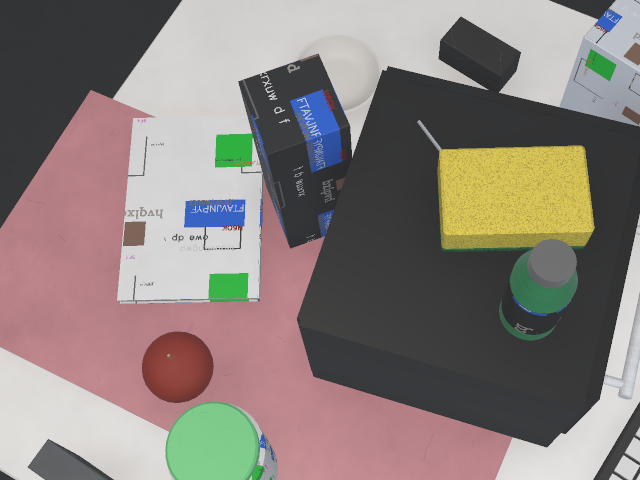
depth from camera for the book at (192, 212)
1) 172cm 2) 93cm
2
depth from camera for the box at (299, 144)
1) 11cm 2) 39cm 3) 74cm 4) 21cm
3
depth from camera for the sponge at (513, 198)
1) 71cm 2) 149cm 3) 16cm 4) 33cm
1
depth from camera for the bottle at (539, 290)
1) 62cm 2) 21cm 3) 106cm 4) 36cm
1
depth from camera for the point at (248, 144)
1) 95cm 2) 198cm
1
